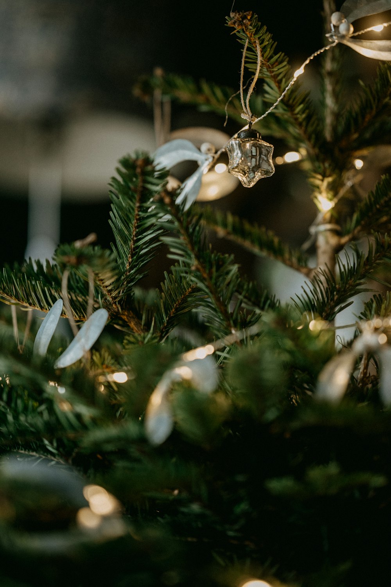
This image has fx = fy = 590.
<question>The pine branch @ 133,225 vs the silver leaf ornament @ 179,156: is the first one nearer the camera? Write 1 for yes and 0 for no.</question>
<answer>1</answer>
<question>How much distance separates the camera from the twine hanging string @ 246,106, in centimeters? No need to be exact.</question>
<answer>41</answer>
<question>The twine hanging string @ 246,106 to the silver leaf ornament @ 179,156, how far, in centimeters? No need to be exact.</question>
<answer>7</answer>
<question>Please verify whether the lens is less than 100 cm from point 314,139. Write 1 for yes and 0 for no.</question>
<answer>1</answer>
<question>is point 330,225 more distant from the lens than point 332,435
Write 1 for yes and 0 for no.</question>
<answer>1</answer>
<question>If I drew a straight line from point 332,435 to the pine branch @ 133,225, how long would it be, in centimeters? No need to be exact.</question>
<answer>17</answer>
